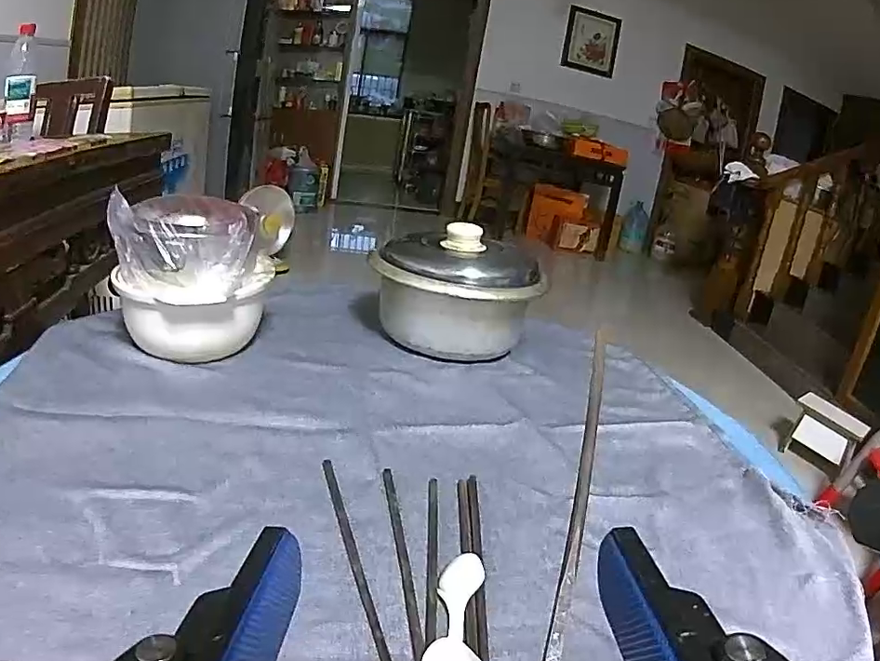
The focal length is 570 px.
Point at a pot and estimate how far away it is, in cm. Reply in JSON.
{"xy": [453, 295], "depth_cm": 58.9}
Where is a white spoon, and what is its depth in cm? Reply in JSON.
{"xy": [463, 573], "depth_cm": 35.3}
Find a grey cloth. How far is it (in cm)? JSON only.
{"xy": [112, 484], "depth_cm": 36.9}
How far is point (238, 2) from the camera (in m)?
2.236
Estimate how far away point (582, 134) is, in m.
4.260
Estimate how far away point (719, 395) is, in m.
2.254
